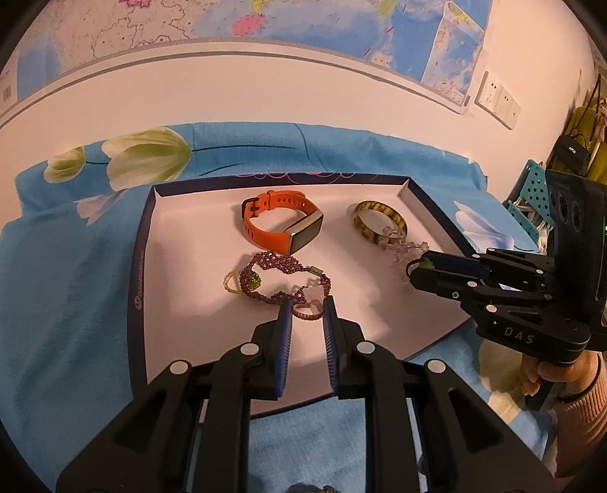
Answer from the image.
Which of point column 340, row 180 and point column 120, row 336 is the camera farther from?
point column 340, row 180

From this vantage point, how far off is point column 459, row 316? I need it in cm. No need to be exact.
18

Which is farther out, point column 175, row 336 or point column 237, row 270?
point column 237, row 270

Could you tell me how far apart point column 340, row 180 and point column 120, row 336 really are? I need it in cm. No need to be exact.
25

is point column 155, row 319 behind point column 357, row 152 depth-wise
no

